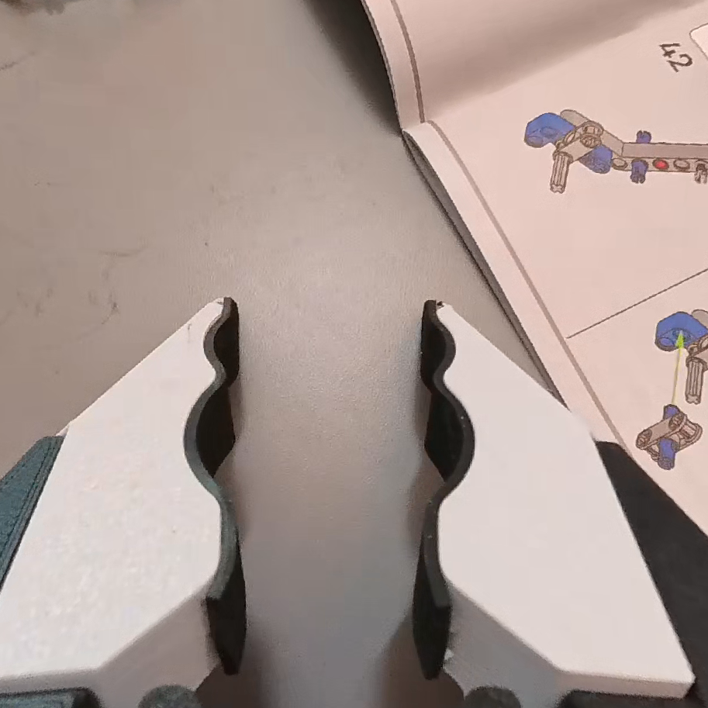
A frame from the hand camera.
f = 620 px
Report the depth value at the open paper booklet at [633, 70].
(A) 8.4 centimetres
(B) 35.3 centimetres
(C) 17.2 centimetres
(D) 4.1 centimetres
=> C
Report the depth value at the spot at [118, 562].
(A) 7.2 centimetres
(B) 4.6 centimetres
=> A
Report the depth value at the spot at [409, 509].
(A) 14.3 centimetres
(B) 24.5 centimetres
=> A
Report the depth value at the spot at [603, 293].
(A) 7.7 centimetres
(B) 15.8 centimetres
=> B
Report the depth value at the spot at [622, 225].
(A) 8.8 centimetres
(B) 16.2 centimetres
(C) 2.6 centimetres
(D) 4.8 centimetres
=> B
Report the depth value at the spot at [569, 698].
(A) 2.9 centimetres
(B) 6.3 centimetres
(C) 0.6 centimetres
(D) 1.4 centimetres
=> B
